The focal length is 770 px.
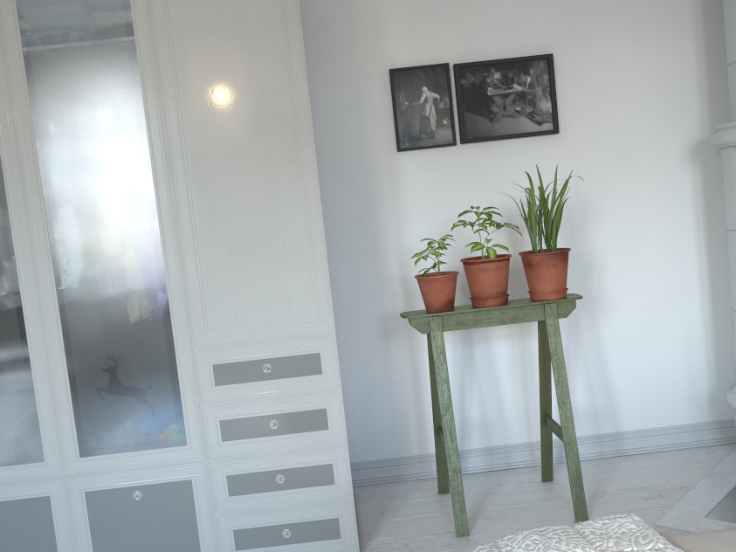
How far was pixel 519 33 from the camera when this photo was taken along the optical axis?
3.27 meters

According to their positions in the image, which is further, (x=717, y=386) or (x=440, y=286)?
(x=717, y=386)

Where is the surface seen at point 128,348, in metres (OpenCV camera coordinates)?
(-1.56, 0.47, 4.99)

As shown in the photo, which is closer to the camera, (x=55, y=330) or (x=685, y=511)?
(x=55, y=330)

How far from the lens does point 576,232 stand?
3349 mm

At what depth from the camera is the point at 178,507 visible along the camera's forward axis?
259 cm

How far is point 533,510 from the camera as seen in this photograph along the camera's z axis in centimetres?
289

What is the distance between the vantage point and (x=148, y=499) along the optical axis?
258 cm

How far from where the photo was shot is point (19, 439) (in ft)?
16.1

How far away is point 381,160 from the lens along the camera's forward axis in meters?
3.28

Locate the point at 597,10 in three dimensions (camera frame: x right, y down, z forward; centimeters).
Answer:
(96, -111, 328)

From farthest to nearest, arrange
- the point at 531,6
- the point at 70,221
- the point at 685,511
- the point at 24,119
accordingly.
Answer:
the point at 70,221 > the point at 531,6 > the point at 685,511 > the point at 24,119

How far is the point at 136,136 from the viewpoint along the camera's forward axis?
16.3 feet

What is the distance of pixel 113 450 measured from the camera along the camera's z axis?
16.2 feet

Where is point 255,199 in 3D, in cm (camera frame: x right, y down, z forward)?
(-37, -25, 252)

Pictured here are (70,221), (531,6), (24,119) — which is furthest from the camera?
(70,221)

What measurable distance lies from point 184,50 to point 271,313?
0.89 m

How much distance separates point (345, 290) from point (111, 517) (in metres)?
1.30

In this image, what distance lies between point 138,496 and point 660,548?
1.85 m

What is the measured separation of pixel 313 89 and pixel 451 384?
54.7 inches

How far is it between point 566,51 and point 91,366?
3.51 metres

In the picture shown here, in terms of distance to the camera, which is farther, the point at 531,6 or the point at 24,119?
the point at 531,6

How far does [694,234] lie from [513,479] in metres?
1.31
